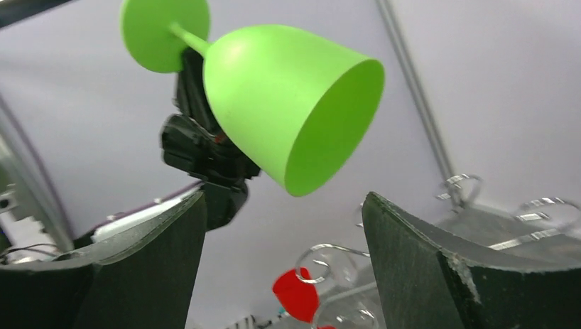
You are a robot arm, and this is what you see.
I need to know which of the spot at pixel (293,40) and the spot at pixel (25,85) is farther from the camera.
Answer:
I'd go with the spot at pixel (25,85).
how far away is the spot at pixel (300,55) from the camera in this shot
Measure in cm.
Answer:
About 14.1 cm.
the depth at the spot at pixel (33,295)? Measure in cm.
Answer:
4.9 cm from the camera.
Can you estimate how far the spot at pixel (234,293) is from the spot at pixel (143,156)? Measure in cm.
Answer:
roughly 44.6 cm
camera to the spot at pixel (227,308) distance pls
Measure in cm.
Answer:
I'd estimate 86.0 cm.
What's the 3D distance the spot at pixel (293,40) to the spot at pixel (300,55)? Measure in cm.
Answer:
Around 1.4 cm.
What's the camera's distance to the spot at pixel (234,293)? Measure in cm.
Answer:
Depth: 85.9 cm.
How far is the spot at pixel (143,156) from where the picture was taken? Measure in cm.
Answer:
Estimated at 76.7 cm.
